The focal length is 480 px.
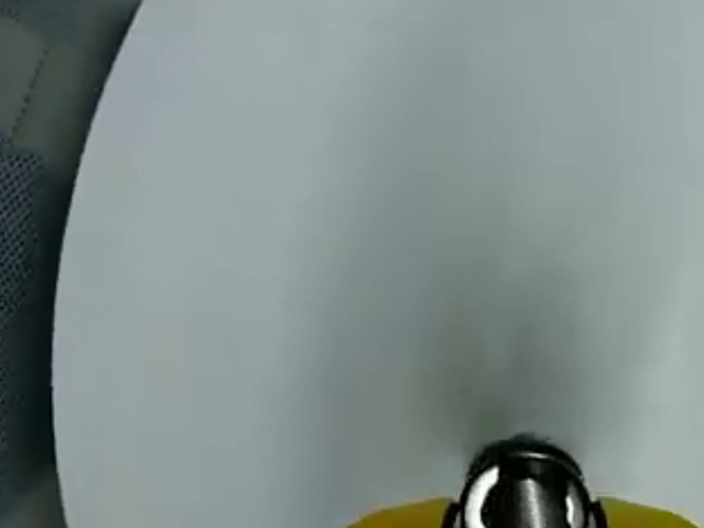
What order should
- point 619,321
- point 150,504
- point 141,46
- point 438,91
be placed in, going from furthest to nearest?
point 141,46 → point 150,504 → point 438,91 → point 619,321

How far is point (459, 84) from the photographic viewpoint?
154mm

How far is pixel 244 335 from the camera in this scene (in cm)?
16.8

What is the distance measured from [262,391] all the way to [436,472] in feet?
0.216

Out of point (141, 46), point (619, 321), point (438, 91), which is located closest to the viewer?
point (619, 321)

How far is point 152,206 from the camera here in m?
0.187

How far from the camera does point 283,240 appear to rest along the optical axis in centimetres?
16.7

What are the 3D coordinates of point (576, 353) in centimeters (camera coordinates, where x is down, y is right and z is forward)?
(2.8, 6.9, 13.4)

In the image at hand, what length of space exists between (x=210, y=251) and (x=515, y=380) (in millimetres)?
117

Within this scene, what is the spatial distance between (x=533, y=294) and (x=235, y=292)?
0.103m

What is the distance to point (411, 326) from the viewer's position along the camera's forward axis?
0.494ft

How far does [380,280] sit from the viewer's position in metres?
0.155

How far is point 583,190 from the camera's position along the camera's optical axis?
0.454ft

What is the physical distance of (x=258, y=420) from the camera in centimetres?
16.4

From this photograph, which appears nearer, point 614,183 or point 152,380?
point 614,183

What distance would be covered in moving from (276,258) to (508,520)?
4.38 inches

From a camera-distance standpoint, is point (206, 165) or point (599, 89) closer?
point (599, 89)

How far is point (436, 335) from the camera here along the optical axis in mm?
148

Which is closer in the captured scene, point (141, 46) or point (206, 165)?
point (206, 165)

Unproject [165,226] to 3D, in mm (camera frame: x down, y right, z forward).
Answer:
(-15, -77, 184)

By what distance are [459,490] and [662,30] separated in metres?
0.181

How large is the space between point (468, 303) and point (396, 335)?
0.083 feet

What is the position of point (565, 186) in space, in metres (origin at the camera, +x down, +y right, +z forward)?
(-0.026, 0.067, 0.140)
